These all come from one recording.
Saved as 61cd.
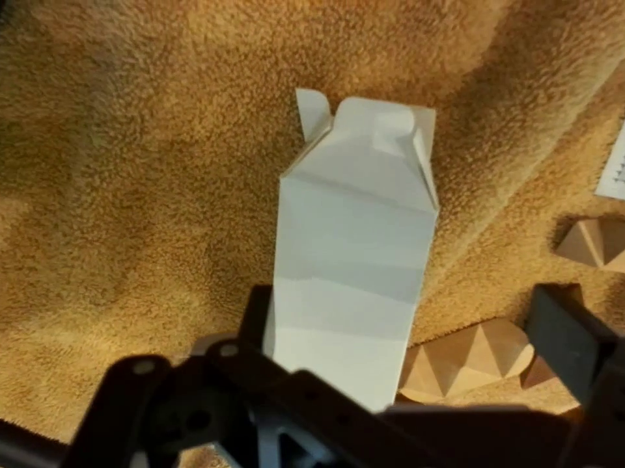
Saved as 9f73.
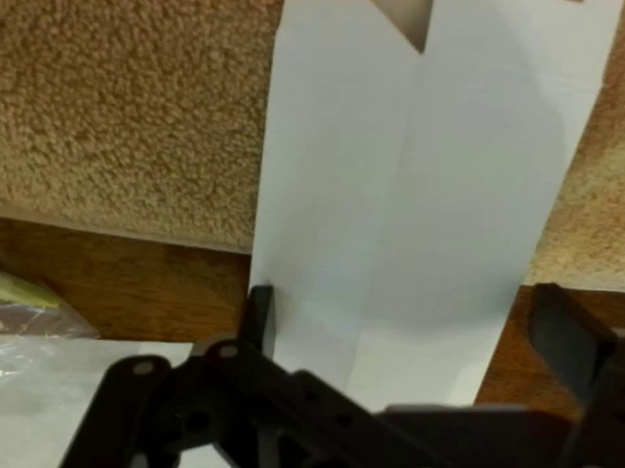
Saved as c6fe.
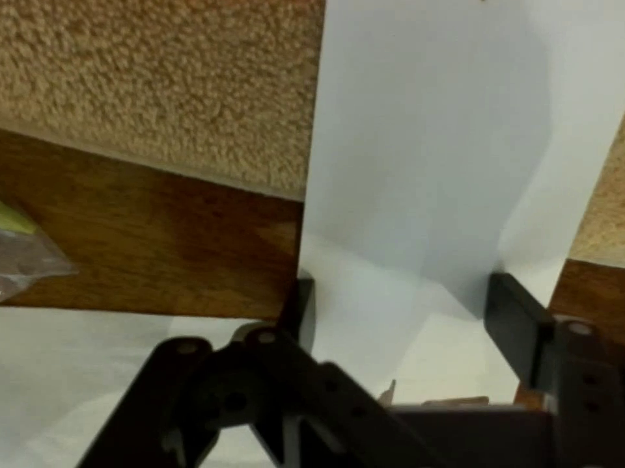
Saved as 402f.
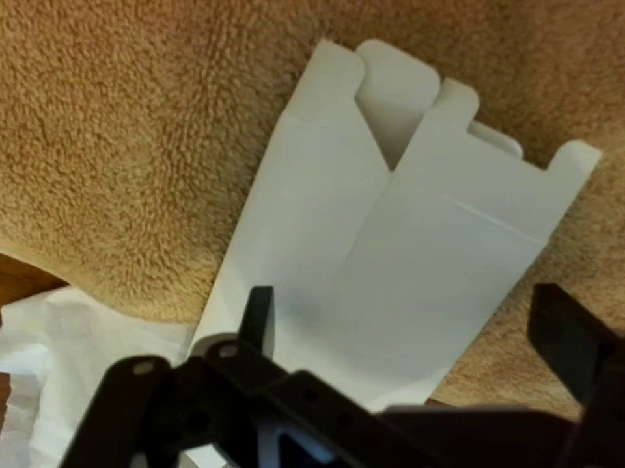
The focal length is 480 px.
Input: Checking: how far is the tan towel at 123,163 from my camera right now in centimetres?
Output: Relative to the camera, the tan towel at 123,163 sits at a depth of 16.7 centimeters.
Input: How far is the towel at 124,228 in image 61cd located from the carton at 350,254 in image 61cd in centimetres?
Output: The straight-line distance between the towel at 124,228 in image 61cd and the carton at 350,254 in image 61cd is 10.6 centimeters.
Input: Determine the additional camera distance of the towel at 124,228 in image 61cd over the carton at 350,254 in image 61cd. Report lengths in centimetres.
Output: Measured from the camera, the towel at 124,228 in image 61cd sits behind the carton at 350,254 in image 61cd by 4.8 centimeters.
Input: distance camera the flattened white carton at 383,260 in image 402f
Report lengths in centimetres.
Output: Along the camera's viewing axis, the flattened white carton at 383,260 in image 402f is 14.8 centimeters out.
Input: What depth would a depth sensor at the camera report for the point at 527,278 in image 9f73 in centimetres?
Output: Measured from the camera, the point at 527,278 in image 9f73 is 19.1 centimeters away.
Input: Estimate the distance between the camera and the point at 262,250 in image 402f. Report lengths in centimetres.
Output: The distance between the lens and the point at 262,250 in image 402f is 16.1 centimeters.
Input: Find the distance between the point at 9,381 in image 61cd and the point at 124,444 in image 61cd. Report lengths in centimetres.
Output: The real-world distance between the point at 9,381 in image 61cd and the point at 124,444 in image 61cd is approximately 23.3 centimeters.
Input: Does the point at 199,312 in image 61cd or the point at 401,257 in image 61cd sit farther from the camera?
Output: Between the point at 199,312 in image 61cd and the point at 401,257 in image 61cd, the object deeper in the scene is the point at 199,312 in image 61cd.
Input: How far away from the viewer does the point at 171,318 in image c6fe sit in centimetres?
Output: The distance from the camera to the point at 171,318 in image c6fe is 16.2 centimeters.
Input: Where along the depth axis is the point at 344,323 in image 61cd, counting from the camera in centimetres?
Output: The point at 344,323 in image 61cd has a depth from the camera of 17.2 centimeters.
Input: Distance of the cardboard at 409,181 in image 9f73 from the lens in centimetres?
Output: The cardboard at 409,181 in image 9f73 lies at roughly 15.6 centimeters from the camera.
